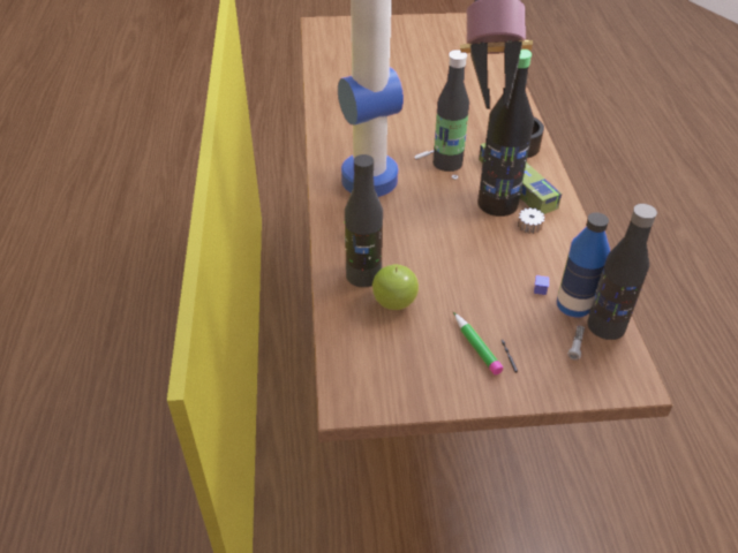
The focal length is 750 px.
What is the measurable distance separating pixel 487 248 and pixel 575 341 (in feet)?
0.821

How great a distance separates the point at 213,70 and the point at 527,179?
66.6 centimetres

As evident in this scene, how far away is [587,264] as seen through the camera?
1.097 metres

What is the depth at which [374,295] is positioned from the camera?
1.177 m

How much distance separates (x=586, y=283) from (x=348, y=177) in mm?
486

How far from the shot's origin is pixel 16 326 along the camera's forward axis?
6.754ft

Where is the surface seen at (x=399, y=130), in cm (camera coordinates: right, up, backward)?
(6.4, 30.3, -155.2)

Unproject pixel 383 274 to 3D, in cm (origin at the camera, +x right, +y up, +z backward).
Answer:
(2.2, 0.3, -115.3)

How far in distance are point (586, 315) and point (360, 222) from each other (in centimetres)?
38.8

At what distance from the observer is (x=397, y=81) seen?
127.1 cm

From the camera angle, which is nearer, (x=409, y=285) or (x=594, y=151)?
(x=409, y=285)

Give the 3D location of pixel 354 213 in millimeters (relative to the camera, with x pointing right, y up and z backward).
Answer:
(-21, 94, -1123)

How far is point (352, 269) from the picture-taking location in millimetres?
1200

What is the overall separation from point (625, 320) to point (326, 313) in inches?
17.95

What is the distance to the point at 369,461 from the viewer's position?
1758 millimetres

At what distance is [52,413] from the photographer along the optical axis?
1.855 metres

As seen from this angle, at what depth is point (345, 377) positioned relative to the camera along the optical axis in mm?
1089

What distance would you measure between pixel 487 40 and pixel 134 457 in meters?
1.301

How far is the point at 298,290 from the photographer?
7.091 feet

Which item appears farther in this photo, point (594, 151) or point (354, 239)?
point (594, 151)
